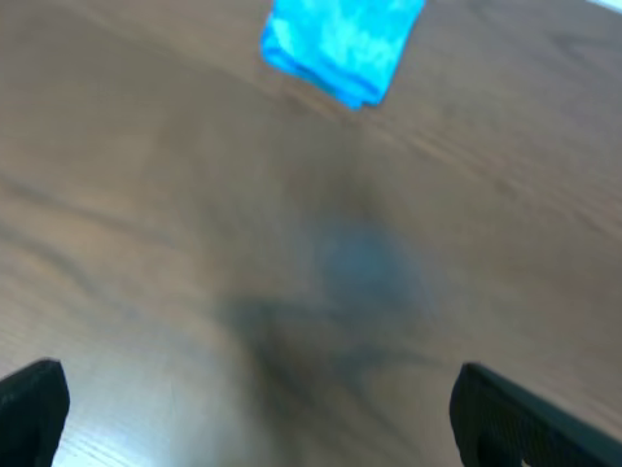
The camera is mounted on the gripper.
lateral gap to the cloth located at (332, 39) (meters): right by 0.07
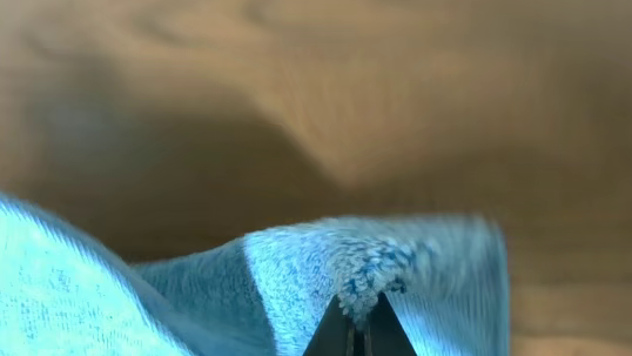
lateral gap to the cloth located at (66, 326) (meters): left by 0.15
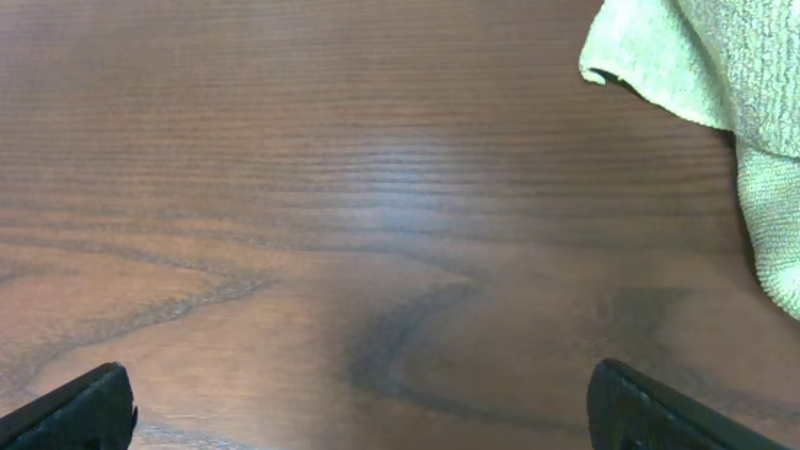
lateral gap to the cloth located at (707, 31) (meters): right by 0.14
